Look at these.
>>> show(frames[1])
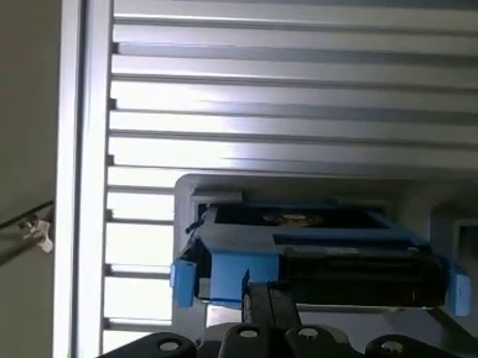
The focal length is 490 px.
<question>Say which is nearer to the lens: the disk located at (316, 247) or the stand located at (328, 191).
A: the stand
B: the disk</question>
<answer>B</answer>
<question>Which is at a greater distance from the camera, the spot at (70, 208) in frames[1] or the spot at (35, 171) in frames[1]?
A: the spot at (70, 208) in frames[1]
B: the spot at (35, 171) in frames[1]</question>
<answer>B</answer>
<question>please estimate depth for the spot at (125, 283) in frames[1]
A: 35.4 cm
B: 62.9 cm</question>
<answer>A</answer>
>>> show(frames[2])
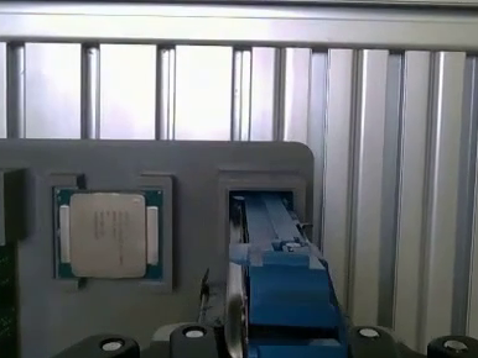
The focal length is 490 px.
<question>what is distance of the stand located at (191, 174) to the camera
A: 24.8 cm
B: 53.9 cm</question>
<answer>A</answer>
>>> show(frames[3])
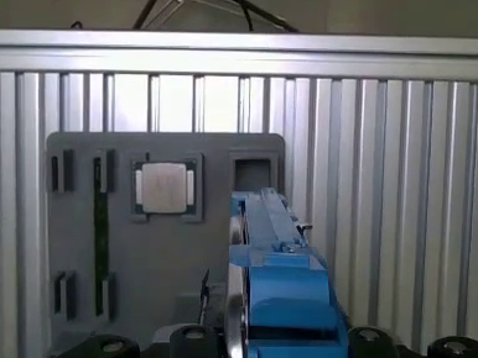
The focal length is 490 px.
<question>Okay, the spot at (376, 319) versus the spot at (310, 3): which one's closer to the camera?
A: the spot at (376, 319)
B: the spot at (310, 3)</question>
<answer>A</answer>
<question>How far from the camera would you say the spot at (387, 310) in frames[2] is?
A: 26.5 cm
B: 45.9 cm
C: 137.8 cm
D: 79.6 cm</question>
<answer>A</answer>
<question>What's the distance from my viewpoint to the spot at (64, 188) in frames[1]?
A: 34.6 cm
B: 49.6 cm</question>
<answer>A</answer>
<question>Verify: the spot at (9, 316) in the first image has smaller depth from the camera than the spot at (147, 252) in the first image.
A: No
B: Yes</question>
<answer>A</answer>
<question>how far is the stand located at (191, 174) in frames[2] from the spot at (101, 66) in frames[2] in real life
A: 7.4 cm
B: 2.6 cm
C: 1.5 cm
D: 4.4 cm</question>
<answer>A</answer>
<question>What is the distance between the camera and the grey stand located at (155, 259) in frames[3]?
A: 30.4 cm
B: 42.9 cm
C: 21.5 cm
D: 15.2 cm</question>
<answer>B</answer>
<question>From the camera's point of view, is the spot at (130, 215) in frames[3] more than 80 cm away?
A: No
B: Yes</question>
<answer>A</answer>
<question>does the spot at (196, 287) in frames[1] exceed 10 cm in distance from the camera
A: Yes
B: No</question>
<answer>A</answer>
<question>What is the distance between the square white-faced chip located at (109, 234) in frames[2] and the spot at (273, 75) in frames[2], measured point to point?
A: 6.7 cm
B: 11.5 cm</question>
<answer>B</answer>
